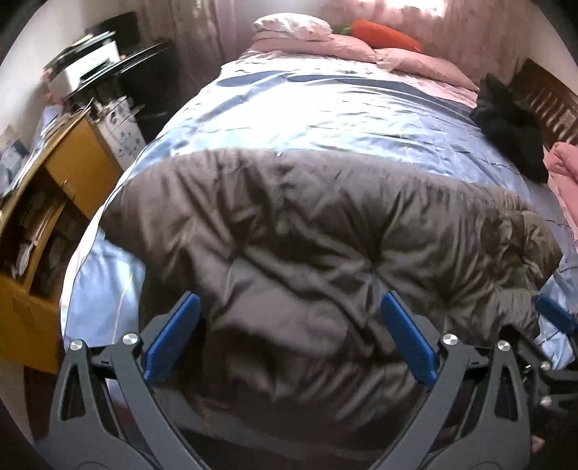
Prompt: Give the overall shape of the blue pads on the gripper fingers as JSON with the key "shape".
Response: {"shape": "elongated rectangle"}

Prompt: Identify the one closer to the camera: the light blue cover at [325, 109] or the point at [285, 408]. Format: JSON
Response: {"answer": "point at [285, 408]"}

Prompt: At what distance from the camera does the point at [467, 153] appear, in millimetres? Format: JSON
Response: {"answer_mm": 422}

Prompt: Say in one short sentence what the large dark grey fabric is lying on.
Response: The dark grey fabric is lying on a bed.

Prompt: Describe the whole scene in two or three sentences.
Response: A robot's black grippers with blue pads reach toward a bed in a bedroom. A large, rumpled dark grey fabric is spread over the light blue bedding, with pink and orange-red pillows at the far end. A wooden cabinet stands to the left, and curtains hang in the background.

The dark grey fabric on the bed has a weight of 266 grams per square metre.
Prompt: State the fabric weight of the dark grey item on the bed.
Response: 266 grams per square metre

